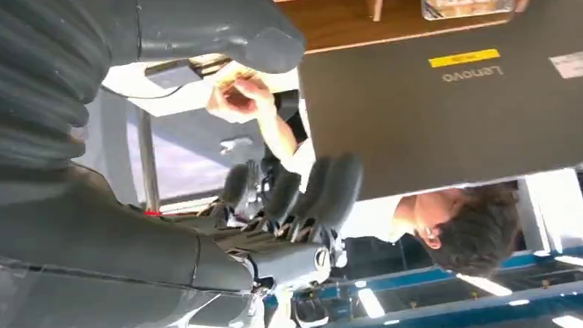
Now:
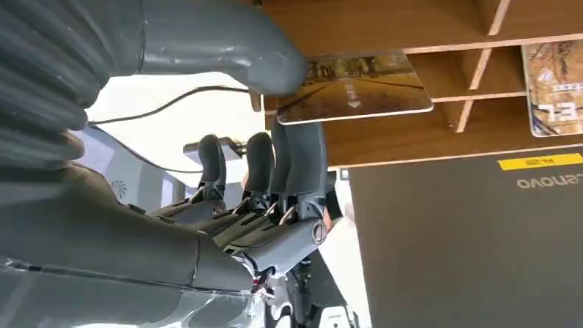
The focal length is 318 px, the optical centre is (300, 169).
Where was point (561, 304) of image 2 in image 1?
[464, 165]
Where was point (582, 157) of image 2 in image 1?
[497, 51]
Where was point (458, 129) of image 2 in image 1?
[375, 21]
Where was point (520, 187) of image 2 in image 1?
[446, 81]
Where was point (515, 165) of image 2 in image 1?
[442, 62]
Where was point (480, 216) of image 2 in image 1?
[411, 107]
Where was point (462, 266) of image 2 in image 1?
[394, 147]
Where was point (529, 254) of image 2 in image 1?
[446, 133]
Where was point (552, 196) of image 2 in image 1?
[469, 86]
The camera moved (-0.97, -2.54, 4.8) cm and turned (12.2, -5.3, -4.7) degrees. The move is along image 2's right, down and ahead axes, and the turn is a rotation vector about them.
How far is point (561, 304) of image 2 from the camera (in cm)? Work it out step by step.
Match in image 1: (464, 165)
Lens distortion: small
Corrected for the turn = (464, 165) rotated by (-12.2, 5.3, 4.7) degrees = (505, 251)
Parallax in x = 505 - 561 = -56 px
Pixels from centre = 505 - 300 = 205 px
Depth = (focal length * move right - pixels from centre * move ahead) / parallax = (318 * (-0.97) - 205 * 4.8) / (-56) = (-308.46 - 984) / (-56) = -1292.46 / (-56) = 23.1 cm
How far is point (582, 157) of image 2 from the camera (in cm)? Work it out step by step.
Match in image 1: (497, 51)
Lens distortion: small
Corrected for the turn = (497, 51) rotated by (-12.2, 5.3, 4.7) degrees = (535, 136)
Parallax in x = 535 - 582 = -47 px
Pixels from centre = 535 - 300 = 235 px
Depth = (focal length * move right - pixels from centre * move ahead) / parallax = (318 * (-0.97) - 235 * 4.8) / (-47) = (-308.46 - 1128) / (-47) = -1436.46 / (-47) = 30.6 cm
